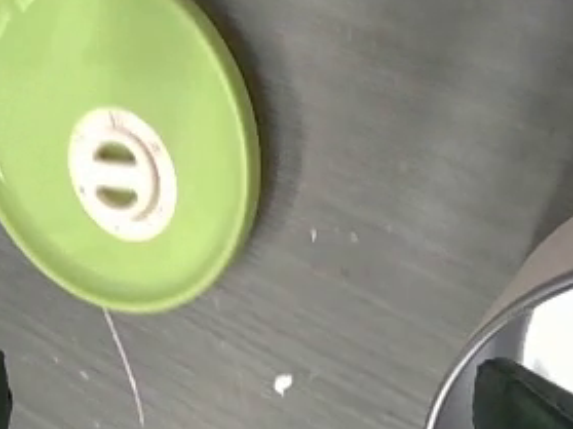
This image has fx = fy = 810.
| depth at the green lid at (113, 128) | 0.254 m |
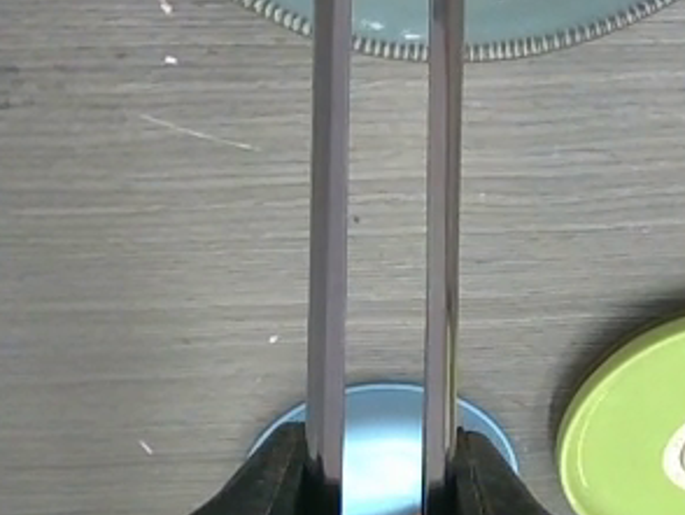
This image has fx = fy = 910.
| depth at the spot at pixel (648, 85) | 0.279 m |
